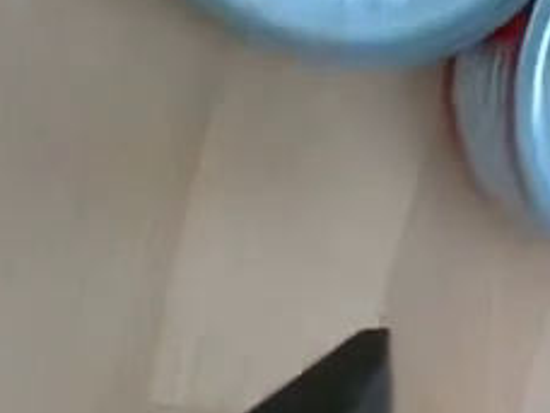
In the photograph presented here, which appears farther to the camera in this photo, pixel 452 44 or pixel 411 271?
pixel 411 271

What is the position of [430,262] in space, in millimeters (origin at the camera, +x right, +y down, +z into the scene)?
(36, 13, 179)

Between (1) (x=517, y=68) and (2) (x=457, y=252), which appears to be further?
(2) (x=457, y=252)

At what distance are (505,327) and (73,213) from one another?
4.02 inches

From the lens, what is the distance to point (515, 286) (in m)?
0.186

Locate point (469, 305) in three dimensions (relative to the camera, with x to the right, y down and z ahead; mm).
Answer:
(47, 24, 184)

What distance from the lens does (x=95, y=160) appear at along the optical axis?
159 millimetres

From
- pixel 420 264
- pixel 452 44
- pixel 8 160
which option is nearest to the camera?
pixel 452 44

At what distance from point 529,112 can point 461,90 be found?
2.2 centimetres

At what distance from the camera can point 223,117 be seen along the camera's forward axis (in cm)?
16.2

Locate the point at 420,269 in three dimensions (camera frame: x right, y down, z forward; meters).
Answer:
(0.034, 0.015, 0.179)

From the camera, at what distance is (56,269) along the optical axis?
0.531ft

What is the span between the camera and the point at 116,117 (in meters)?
0.158

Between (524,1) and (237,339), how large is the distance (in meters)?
0.092

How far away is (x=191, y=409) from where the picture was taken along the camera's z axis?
0.573 ft

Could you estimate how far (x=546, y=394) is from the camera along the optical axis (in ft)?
0.641

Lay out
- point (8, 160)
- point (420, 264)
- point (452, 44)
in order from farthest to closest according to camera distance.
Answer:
point (420, 264) → point (8, 160) → point (452, 44)

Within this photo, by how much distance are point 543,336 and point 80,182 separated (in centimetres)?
11.5

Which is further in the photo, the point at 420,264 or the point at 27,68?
the point at 420,264

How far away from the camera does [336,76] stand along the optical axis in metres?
0.165

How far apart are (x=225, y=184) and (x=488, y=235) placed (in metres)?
0.063

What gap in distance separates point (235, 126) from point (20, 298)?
0.052 m

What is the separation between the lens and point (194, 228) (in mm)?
166
